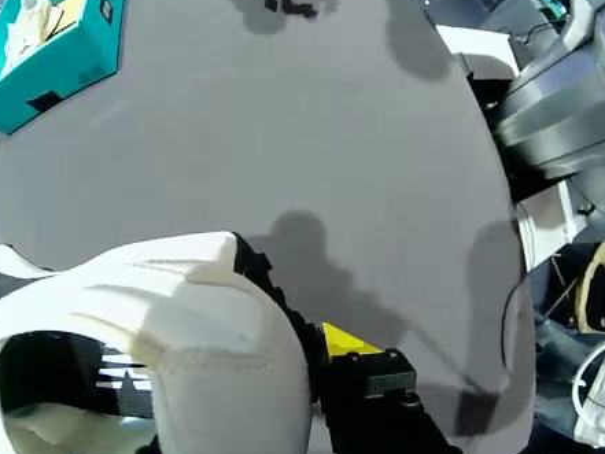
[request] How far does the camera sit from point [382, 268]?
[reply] 389 mm.
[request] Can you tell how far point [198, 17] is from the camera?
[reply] 392 mm.
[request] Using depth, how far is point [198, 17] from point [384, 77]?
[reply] 346 mm.
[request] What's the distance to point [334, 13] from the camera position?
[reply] 419 mm.
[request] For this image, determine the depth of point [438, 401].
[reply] 381 mm.
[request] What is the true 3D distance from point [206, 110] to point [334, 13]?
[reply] 295 mm.
